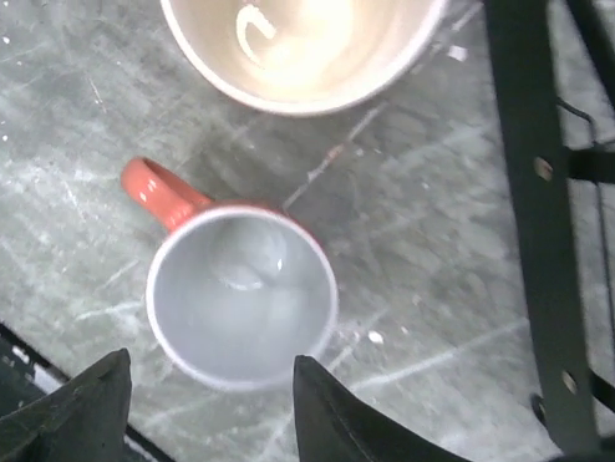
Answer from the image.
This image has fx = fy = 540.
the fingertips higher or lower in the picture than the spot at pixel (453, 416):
higher
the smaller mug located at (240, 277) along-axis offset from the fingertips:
0.107 meters
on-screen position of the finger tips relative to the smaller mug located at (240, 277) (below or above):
below
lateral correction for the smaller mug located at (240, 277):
right
